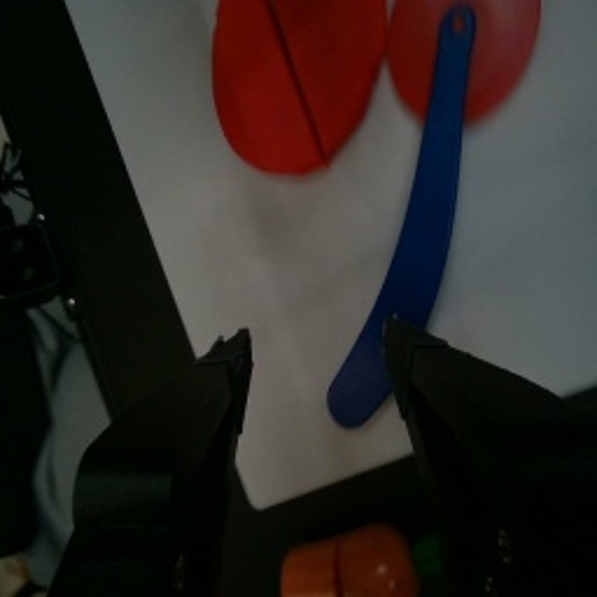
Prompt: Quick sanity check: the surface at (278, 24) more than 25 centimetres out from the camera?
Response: Nope

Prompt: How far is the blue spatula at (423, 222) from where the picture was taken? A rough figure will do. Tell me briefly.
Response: Depth: 17 centimetres.

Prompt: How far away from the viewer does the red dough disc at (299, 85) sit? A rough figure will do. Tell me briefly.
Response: It's roughly 19 centimetres from the lens.

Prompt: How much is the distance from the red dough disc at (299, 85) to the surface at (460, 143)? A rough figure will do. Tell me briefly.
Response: 8 centimetres or so.

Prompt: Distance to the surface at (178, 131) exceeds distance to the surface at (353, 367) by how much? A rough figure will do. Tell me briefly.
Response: Around 4 centimetres, I think.

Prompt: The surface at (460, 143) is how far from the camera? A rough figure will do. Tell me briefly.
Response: Close to 16 centimetres.

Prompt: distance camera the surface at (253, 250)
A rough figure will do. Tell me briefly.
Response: Its depth is about 22 centimetres.

